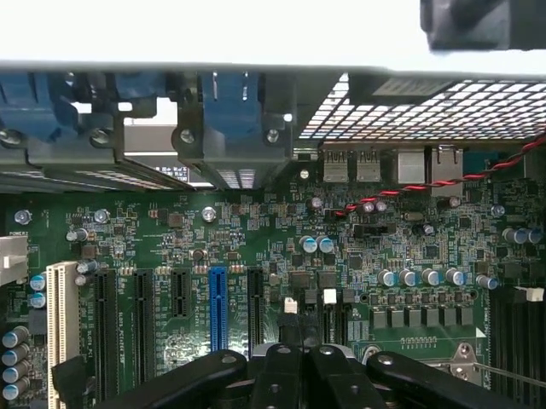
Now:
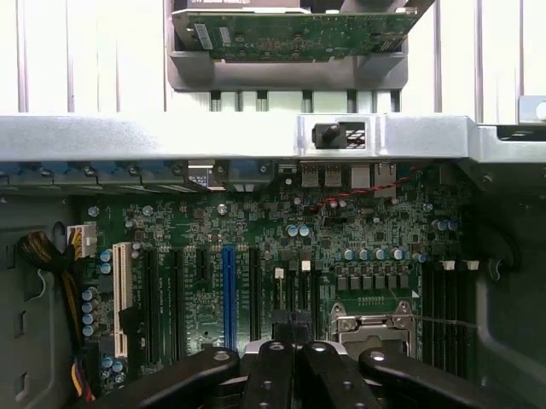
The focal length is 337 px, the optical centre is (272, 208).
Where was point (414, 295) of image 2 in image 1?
[478, 334]
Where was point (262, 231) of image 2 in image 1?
[266, 245]
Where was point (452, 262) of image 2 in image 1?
[540, 291]
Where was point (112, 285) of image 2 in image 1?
[46, 324]
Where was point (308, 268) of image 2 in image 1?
[333, 300]
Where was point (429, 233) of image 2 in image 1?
[499, 247]
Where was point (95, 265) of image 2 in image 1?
[25, 294]
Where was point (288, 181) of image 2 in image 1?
[304, 174]
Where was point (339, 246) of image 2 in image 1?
[375, 266]
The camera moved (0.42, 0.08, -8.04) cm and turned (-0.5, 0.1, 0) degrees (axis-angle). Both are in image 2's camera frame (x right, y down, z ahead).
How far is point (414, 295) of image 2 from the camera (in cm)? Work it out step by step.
Match in image 1: (478, 334)
Lens distortion: small
Without the rotation = (478, 334) rotated by (0.5, -0.1, 0) degrees = (477, 331)
Disparity in x = 477 - 414 = 63 px
Pixels from centre = 477 - 272 = 205 px
Depth = (focal length * move right - pixels from centre * move ahead) / disparity = (337 * 0.42 - 205 * (-8.04)) / 63 = (141.54 - (-1648.2)) / 63 = 1789.74 / 63 = 28.4 cm
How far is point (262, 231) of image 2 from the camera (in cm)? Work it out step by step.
Match in image 1: (266, 245)
Lens distortion: small
Without the rotation = (266, 245) rotated by (0.5, -0.1, 0) degrees = (265, 242)
Disparity in y = 242 - 231 = 11 px
Pixels from centre = 242 - 208 = 34 px
Depth = (focal length * move down - pixels from centre * move ahead) / disparity = (337 * 0.08 - 34 * (-8.04)) / 11 = (26.96 - (-273.36)) / 11 = 300.32 / 11 = 27.3 cm
